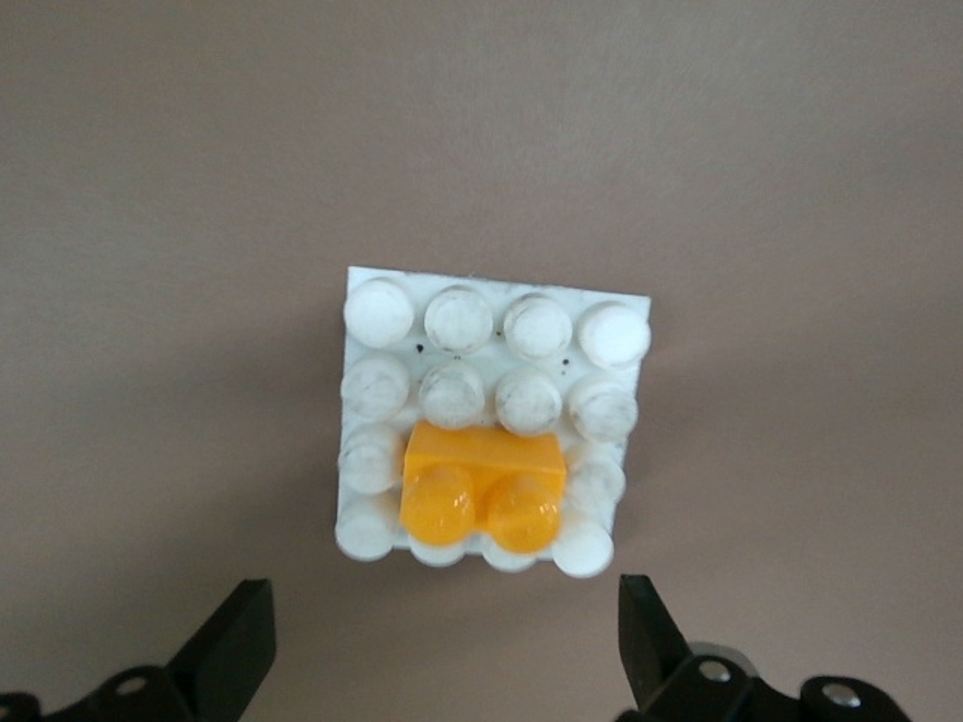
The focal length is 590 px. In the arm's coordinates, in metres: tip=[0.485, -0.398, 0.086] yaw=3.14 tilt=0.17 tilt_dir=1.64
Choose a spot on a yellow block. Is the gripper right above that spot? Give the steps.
Yellow block: at (473, 480)
Going straight down, the gripper lands at: (454, 519)
Gap right in the picture: about 0.006 m
Gap up in the picture: about 0.008 m
Picture right, in the arm's axes = (cos(yaw), sin(yaw)) = (cos(3.14), sin(3.14)) = (-1.000, 0.002)
Picture up, in the arm's axes = (-sin(yaw), cos(yaw)) = (-0.002, -1.000)
Move = gap right * picture right + gap up * picture up = 0.006 * (-1.000, 0.002) + 0.008 * (-0.002, -1.000) = (-0.006, -0.008) m
New position = tip + move = (0.485, -0.398) + (-0.006, -0.008) = (0.479, -0.406) m
Length of the move = sqrt((-0.006)^2 + (-0.008)^2) = 0.010 m
Lined up (within 0.02 m)? 0.010 < 0.02, so yes
